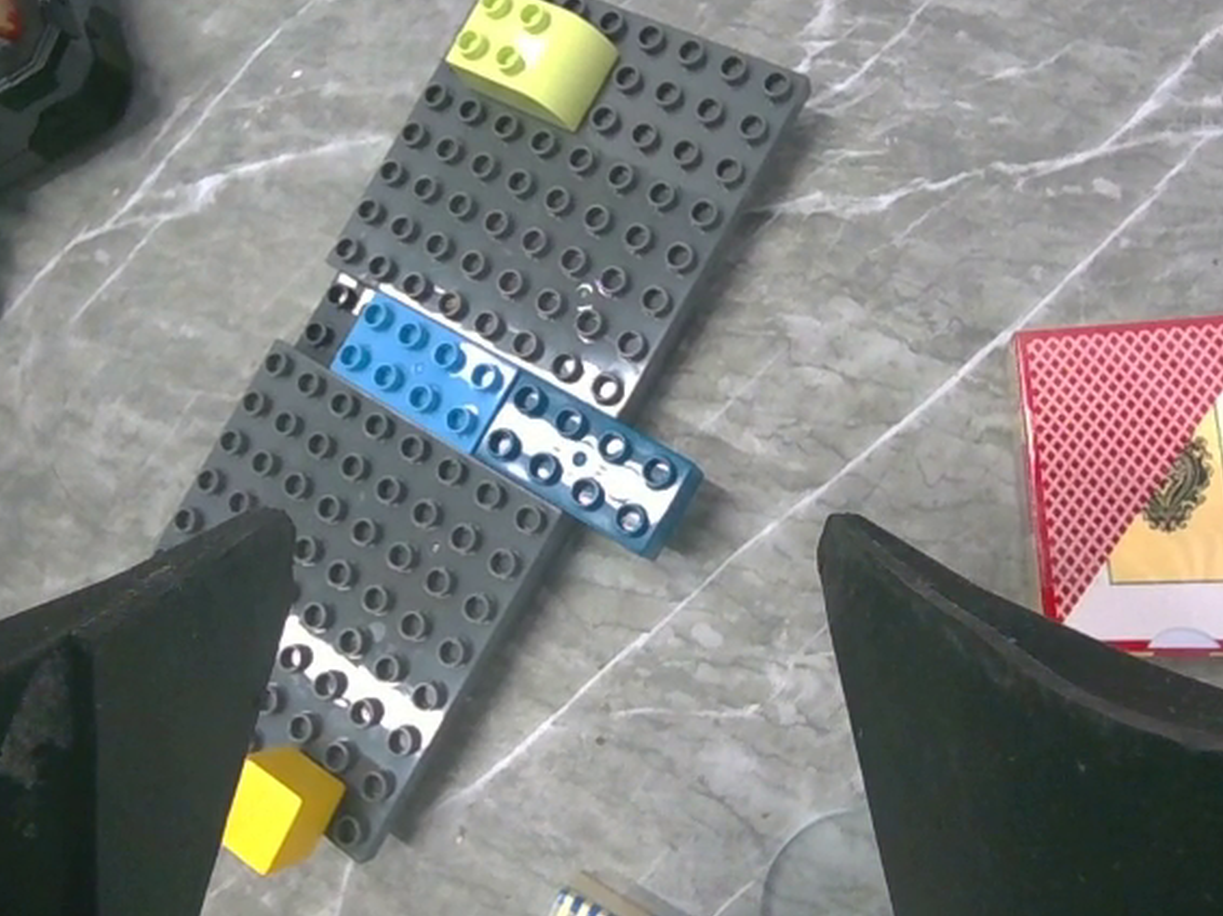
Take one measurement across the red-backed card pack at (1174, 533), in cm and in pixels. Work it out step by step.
Real size ~ 8.9 cm
Opposite edges: (1151, 322), (1187, 652)
Size in pixels = sqrt((1187 - 1151)**2 + (652 - 322)**2) = 332 px
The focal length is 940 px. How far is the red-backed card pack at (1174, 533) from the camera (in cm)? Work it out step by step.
Depth = focal length * real size / size in pixels = 940 * 8.9 / 332 = 25.2 cm
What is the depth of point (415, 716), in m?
0.29
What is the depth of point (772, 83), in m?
0.30
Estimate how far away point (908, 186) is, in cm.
30.6
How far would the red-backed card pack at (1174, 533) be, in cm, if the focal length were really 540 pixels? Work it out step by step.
Depth = focal length * real size / size in pixels = 540 * 8.9 / 332 = 14.5 cm
